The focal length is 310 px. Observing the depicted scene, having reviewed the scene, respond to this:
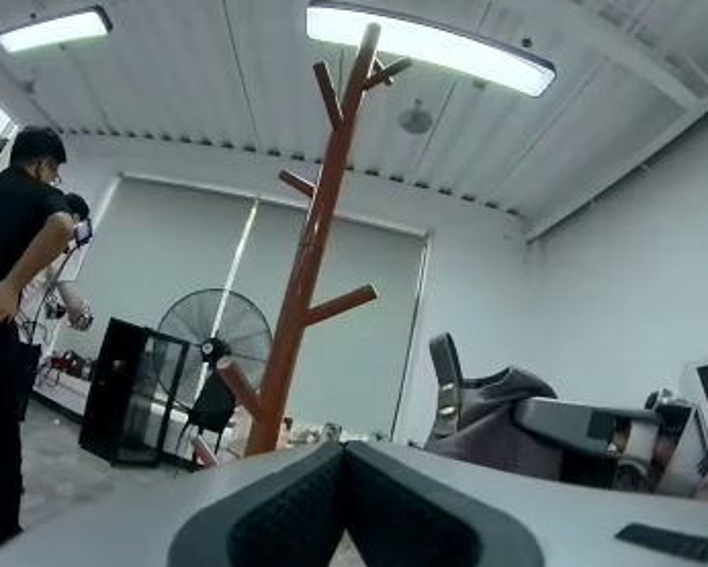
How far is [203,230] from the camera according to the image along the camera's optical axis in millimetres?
2821

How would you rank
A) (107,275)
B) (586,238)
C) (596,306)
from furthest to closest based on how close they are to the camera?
(107,275), (586,238), (596,306)

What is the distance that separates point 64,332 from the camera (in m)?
2.356

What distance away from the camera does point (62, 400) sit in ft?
6.734

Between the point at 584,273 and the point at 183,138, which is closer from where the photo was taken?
the point at 584,273

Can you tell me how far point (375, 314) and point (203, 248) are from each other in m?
1.755

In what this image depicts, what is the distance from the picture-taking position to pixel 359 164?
2.754m

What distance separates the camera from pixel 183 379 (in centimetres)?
211.9

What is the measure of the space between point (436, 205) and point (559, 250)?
1.233 m

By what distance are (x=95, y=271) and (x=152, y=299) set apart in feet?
2.561

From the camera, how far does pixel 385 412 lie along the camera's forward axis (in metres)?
2.574

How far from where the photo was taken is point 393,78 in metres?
1.793

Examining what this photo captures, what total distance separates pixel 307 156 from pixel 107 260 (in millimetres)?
2281

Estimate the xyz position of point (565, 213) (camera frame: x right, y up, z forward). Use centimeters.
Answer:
(180.7, 60.3, 233.6)

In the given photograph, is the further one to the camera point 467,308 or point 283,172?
point 467,308

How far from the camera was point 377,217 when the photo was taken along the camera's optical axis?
2836 mm

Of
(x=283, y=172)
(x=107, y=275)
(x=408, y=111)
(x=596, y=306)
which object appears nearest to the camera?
(x=283, y=172)

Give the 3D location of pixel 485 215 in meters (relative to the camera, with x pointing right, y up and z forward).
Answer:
(1.305, 0.672, 2.907)

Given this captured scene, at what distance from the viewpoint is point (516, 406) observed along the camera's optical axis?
0.712 feet

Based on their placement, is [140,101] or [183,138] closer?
[140,101]

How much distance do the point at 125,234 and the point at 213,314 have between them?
1.762 m

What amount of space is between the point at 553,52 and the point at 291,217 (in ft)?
8.063

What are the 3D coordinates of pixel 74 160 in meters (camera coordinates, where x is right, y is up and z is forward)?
(-3.197, 1.456, 2.672)
